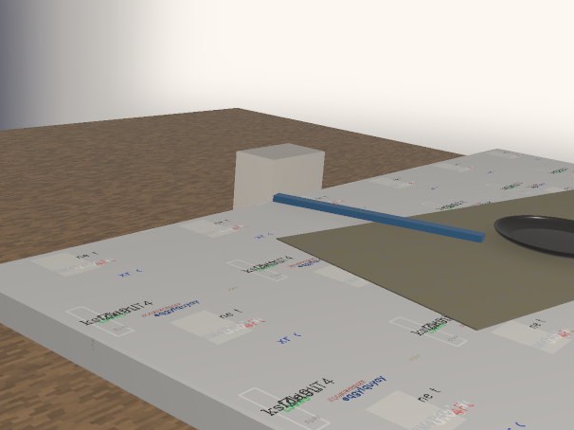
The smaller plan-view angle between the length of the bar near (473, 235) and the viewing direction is 66°.
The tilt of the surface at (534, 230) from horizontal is 3°.
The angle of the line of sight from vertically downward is 74°.
